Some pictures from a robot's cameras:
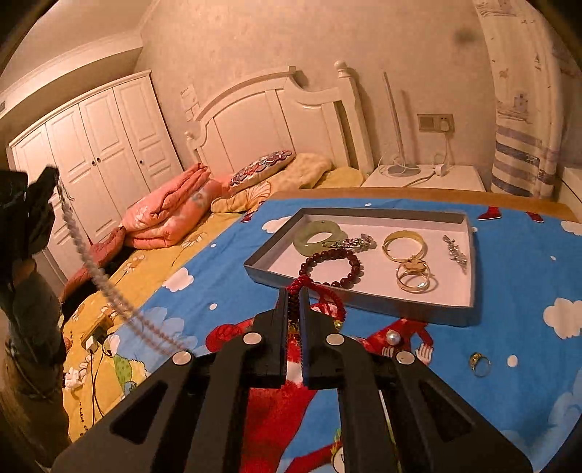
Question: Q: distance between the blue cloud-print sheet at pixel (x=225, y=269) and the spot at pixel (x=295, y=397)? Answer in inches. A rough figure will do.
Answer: 10 in

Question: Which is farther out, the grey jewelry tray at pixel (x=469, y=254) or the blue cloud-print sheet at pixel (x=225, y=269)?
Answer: The blue cloud-print sheet

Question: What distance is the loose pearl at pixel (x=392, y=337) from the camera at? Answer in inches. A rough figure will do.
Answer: 7 in

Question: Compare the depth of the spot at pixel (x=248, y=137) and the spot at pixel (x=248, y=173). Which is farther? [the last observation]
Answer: The spot at pixel (x=248, y=137)

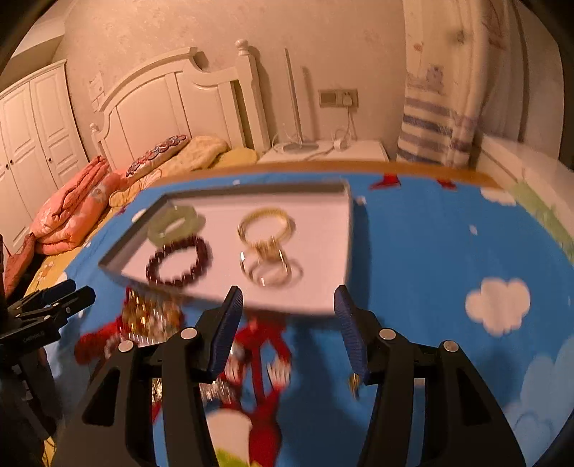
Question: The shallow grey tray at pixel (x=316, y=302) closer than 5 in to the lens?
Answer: No

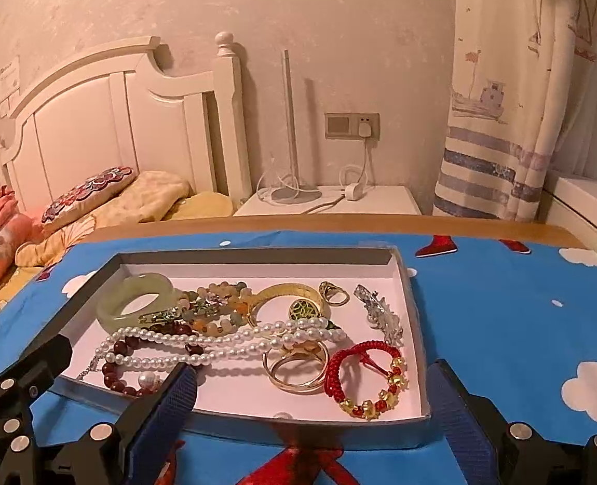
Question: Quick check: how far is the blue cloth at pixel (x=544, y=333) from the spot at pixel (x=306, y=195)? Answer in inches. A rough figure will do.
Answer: 32 in

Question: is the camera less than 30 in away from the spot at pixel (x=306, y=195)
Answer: No

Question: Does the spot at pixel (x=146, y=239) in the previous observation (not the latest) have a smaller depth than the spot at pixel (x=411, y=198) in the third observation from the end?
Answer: Yes

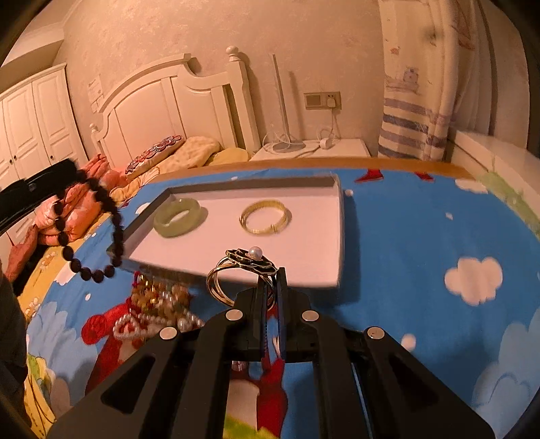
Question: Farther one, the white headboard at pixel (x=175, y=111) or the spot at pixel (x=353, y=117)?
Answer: The white headboard at pixel (x=175, y=111)

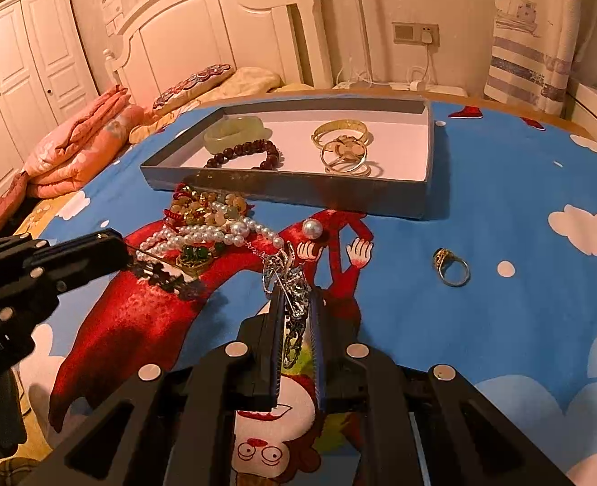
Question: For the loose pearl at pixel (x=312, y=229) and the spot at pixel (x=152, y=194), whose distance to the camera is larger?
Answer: The spot at pixel (x=152, y=194)

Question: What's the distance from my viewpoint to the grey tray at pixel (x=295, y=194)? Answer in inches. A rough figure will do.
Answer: 8 in

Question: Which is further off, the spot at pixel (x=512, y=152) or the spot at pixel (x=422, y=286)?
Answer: The spot at pixel (x=512, y=152)

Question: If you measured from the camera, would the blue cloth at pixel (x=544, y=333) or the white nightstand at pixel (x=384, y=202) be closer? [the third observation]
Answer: The blue cloth

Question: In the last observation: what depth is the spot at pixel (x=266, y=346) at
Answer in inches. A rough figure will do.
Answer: 3 in

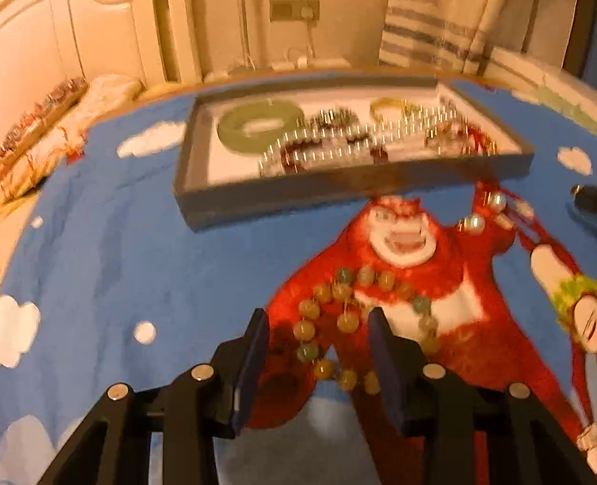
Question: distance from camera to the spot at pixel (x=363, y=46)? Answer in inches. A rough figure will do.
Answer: 37 in

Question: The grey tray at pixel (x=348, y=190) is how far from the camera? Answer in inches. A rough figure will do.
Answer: 7 in

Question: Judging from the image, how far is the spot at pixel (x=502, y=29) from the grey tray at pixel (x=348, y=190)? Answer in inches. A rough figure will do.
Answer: 29 in

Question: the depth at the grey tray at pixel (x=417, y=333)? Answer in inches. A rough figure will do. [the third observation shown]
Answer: 7 in

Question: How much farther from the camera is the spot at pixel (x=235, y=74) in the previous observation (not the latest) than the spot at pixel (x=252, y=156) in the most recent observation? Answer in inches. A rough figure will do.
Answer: 30 in

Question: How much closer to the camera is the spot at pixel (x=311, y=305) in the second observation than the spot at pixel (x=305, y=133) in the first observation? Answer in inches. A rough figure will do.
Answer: 39 in

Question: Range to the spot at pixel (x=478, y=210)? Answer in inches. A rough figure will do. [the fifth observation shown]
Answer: 7 in

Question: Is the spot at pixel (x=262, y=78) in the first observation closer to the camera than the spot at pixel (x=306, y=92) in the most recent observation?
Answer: No

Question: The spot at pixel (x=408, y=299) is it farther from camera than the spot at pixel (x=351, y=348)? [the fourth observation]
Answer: Yes

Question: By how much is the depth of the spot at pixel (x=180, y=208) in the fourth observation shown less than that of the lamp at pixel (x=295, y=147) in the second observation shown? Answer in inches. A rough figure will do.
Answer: 24 in

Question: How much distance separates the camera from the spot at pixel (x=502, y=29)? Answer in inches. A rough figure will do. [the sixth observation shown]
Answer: 18 in

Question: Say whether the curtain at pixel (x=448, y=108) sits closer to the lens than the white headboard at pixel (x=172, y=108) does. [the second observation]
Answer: Yes

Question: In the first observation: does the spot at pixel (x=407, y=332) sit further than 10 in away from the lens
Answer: No

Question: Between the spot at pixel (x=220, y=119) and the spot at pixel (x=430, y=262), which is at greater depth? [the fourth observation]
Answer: The spot at pixel (x=220, y=119)

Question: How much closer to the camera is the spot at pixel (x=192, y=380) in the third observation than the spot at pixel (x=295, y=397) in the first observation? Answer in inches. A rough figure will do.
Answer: 3 in

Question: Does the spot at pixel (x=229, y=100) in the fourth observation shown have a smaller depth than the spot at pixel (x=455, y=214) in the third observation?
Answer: No

